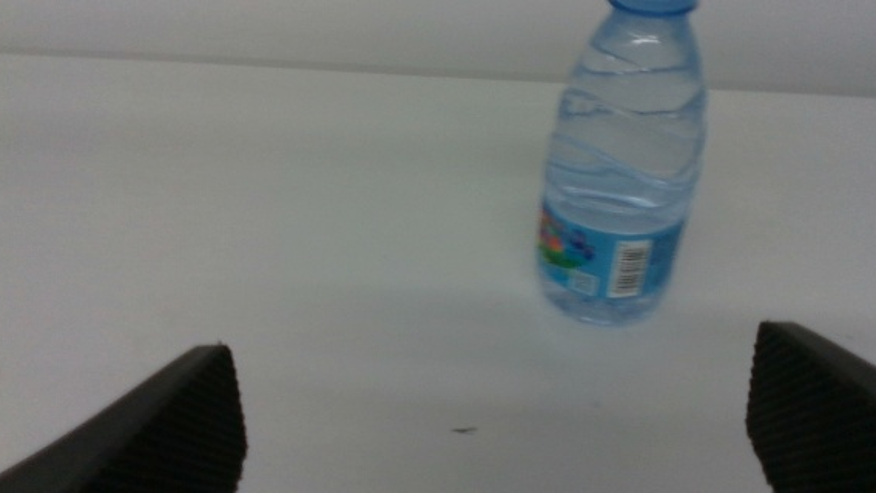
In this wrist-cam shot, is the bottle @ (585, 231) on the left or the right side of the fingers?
Right, that's it.
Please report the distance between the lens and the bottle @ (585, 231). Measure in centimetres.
I'd estimate 29.2 centimeters.
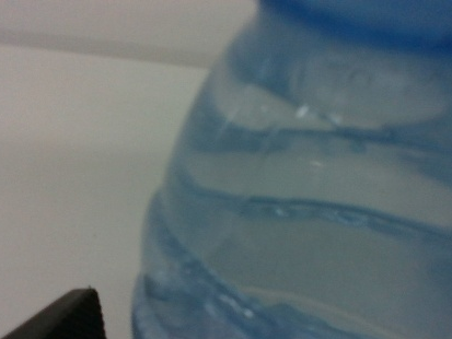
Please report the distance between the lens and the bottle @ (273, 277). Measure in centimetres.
I'd estimate 20.7 centimeters.
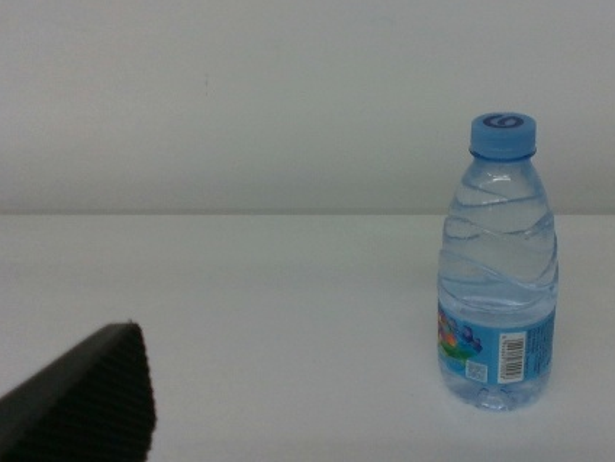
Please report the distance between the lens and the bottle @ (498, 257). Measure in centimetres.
I'd estimate 33.6 centimeters.
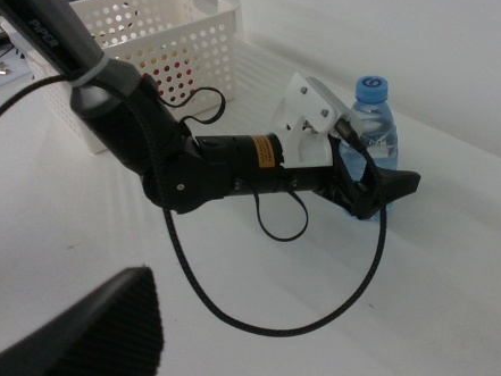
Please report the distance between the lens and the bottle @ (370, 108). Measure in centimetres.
I'd estimate 50.6 centimeters.
